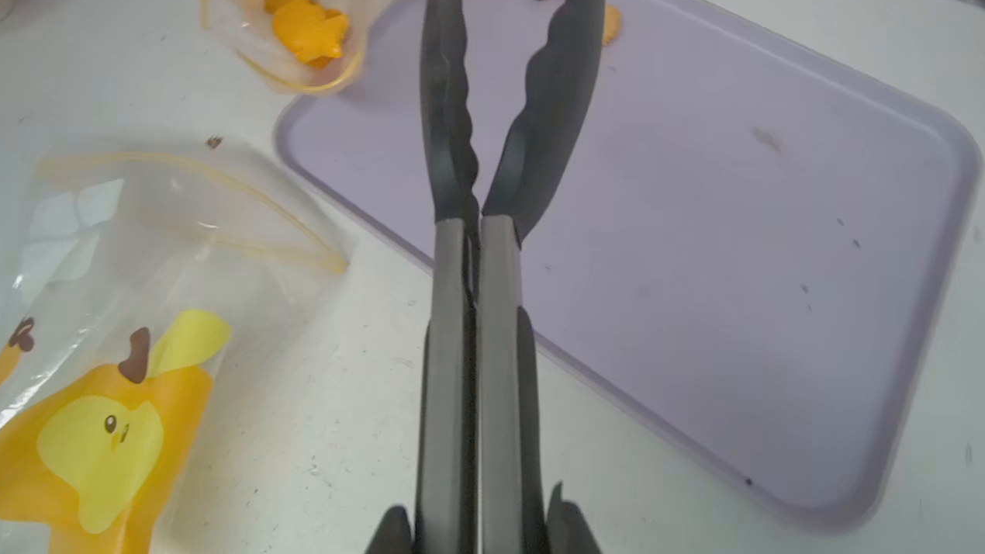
how much further forward from fingertips to the lavender tray at (757, 279)
Give it in centimeters. Digits only.
19.6
Must the jaws be moved left so they line up with the lavender tray at (757, 279)?
nope
